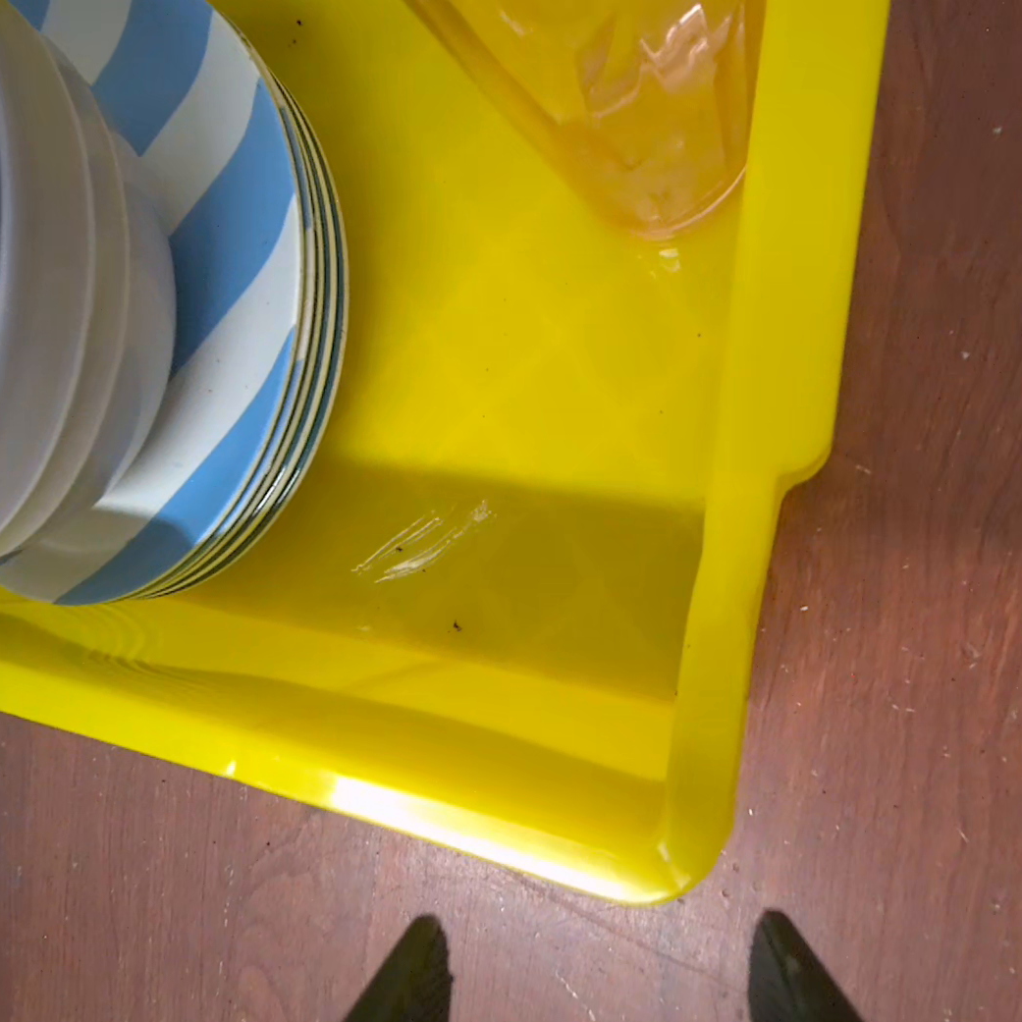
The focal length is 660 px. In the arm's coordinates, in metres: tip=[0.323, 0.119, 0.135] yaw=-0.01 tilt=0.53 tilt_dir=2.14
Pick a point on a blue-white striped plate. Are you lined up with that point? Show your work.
Blue-white striped plate: pixel (173, 71)
Where the gripper would land: (639, 861)
Gap right in the image ≈ -0.169 m
Gap up in the image ≈ 0.201 m
Image right, in the arm's axes = (cos(yaw), sin(yaw)) = (cos(-0.01), sin(-0.01)) = (1.000, -0.010)
Image up, in the arm's axes = (-sin(yaw), cos(yaw)) = (0.010, 1.000)
Move = gap right × image right + gap up × image up = -0.169 × (1.000, -0.010) + 0.201 × (0.010, 1.000) = (-0.167, 0.203) m
Goal = tip + move = (0.323, 0.119) + (-0.167, 0.203) = (0.156, 0.322) m
Length of the move = √((-0.167)² + 0.203²) = 0.263 m
Lined up (within 0.02 m)? 0.263 ≥ 0.02, so no
